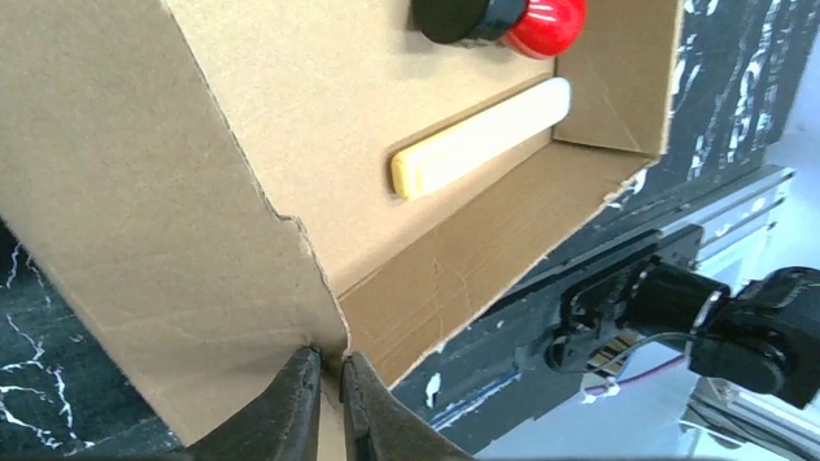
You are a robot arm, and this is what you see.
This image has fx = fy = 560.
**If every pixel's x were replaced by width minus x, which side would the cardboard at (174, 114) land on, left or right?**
right

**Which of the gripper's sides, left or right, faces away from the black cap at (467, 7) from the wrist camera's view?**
left

